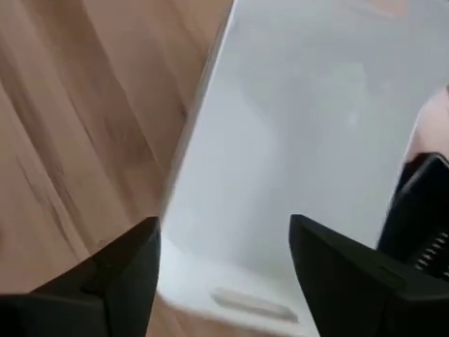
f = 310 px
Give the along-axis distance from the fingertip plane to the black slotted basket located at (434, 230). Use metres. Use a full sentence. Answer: Depth-wise, along the approach, the black slotted basket located at (434, 230) lies in front of the fingers by 0.172 metres.
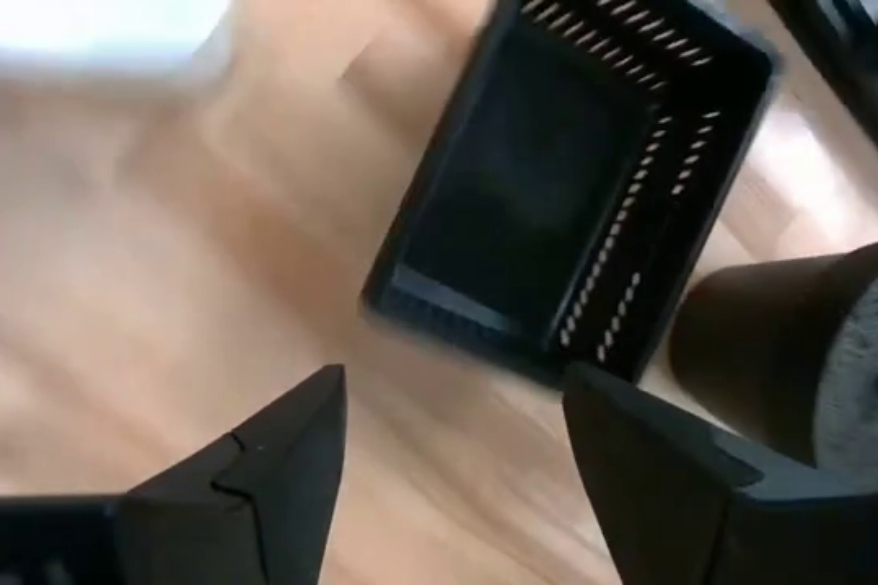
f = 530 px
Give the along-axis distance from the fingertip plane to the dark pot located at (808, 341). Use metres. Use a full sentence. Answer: Depth-wise, along the approach, the dark pot located at (808, 341) lies in front of the fingers by 0.082 metres.
